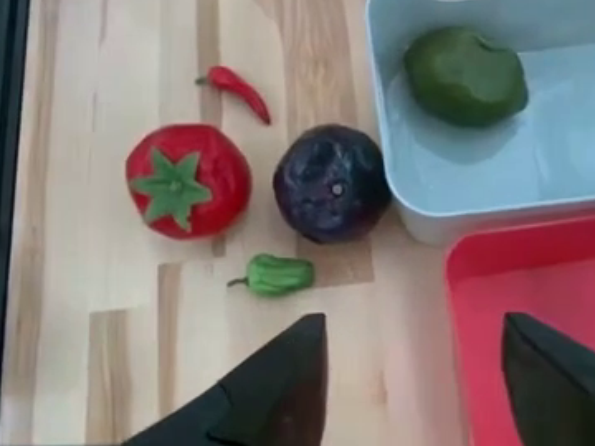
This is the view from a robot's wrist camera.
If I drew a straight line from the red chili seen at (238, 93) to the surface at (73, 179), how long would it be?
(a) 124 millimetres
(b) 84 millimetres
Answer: a
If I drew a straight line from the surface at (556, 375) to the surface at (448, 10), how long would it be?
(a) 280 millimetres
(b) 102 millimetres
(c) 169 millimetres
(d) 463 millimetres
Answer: a
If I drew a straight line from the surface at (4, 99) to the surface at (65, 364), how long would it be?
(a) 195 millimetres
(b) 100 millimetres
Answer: a
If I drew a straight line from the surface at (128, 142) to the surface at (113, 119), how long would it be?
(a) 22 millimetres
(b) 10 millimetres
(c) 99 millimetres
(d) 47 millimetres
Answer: a
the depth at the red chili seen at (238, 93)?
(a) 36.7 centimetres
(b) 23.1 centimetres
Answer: a
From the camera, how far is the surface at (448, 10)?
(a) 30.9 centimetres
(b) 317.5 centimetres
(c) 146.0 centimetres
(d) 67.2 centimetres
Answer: a
